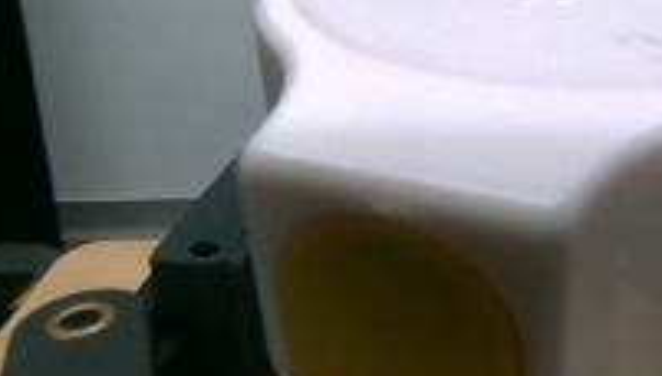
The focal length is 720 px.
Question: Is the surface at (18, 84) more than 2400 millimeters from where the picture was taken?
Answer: No

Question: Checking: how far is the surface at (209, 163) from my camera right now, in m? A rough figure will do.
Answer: Somewhere near 1.60 meters.

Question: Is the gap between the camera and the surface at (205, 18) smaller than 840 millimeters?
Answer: No

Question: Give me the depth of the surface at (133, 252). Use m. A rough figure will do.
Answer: Somewhere near 0.47 meters.

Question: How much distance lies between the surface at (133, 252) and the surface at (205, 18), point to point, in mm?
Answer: Somewhere around 1050 millimeters.

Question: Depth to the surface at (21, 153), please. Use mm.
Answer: The depth is 1323 millimeters.

